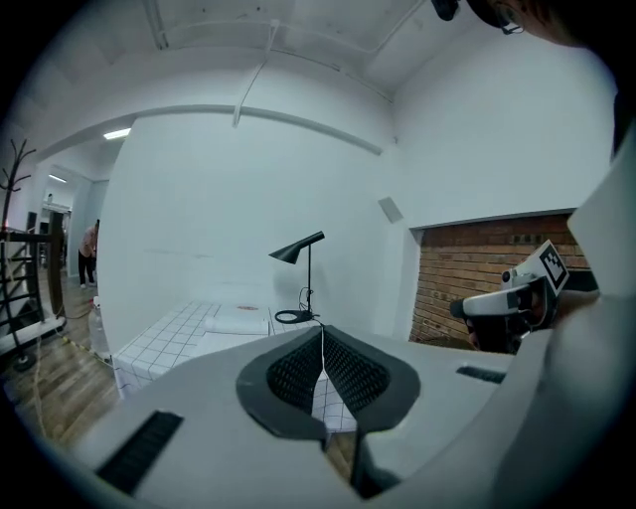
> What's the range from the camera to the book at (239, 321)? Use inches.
22.3
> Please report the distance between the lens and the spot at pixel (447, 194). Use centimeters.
81.4
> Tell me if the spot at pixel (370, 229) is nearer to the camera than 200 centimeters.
Yes.
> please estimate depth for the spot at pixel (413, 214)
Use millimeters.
1089
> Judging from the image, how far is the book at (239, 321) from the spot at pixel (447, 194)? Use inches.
56.6
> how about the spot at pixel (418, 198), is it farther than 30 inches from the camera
Yes.
